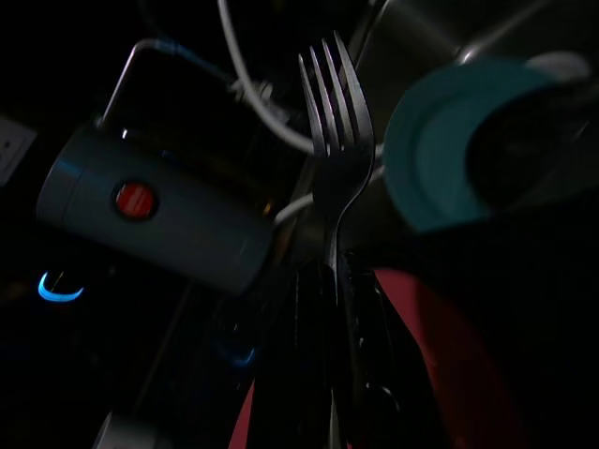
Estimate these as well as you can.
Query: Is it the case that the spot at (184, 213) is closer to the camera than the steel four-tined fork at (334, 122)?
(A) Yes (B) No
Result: (B)
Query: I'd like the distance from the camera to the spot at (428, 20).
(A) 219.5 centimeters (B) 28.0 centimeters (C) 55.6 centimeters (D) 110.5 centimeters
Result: (C)
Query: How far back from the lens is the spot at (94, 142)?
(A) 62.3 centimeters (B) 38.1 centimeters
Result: (B)
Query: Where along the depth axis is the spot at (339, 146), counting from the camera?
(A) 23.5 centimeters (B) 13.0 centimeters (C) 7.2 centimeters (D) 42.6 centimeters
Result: (B)
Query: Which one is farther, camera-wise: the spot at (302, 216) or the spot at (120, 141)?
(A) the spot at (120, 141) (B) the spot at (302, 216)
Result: (B)
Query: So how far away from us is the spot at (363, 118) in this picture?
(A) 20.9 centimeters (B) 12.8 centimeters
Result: (B)
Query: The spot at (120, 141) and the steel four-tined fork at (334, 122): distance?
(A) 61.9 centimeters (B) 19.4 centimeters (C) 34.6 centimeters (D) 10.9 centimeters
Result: (C)
